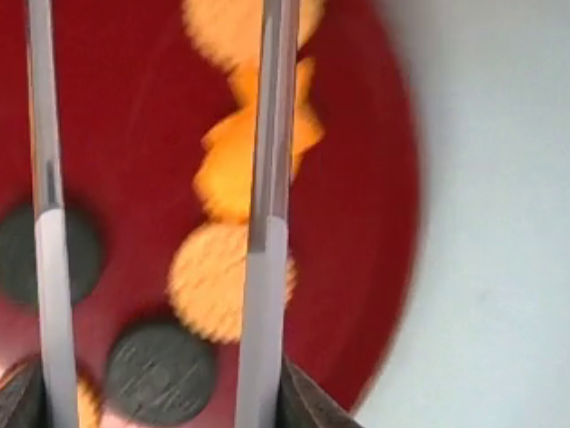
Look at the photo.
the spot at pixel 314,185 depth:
12.3 in.
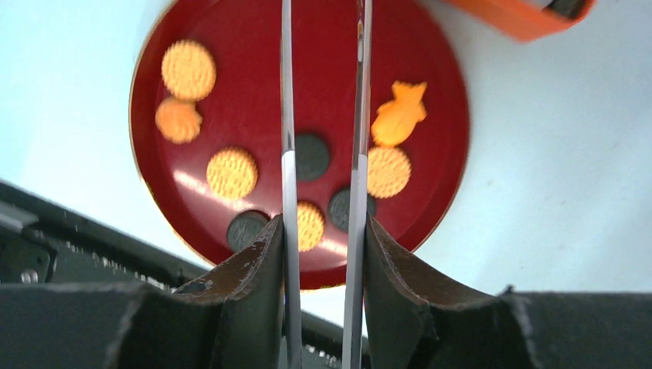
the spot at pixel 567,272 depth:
13.3 in.
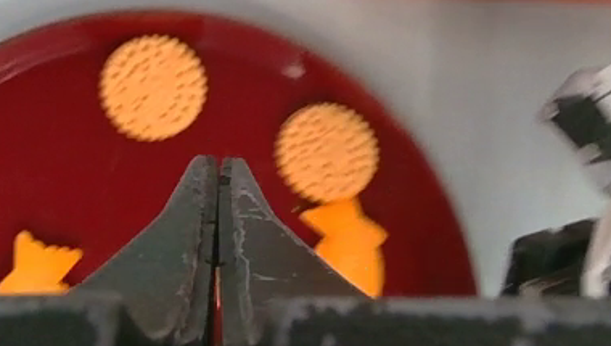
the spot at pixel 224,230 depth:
4.1 in.
